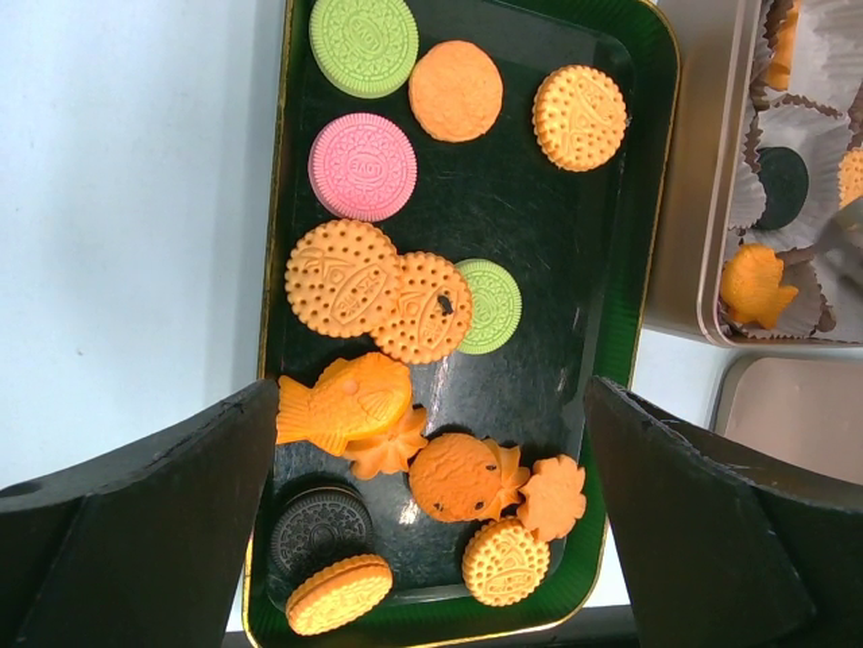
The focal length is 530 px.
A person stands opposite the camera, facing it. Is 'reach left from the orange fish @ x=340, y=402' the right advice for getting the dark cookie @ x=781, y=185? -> yes
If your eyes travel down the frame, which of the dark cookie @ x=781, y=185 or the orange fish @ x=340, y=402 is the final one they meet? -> the orange fish
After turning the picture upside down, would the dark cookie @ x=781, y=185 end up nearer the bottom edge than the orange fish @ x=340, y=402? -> yes
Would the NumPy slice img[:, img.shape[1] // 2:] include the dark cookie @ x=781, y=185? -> yes
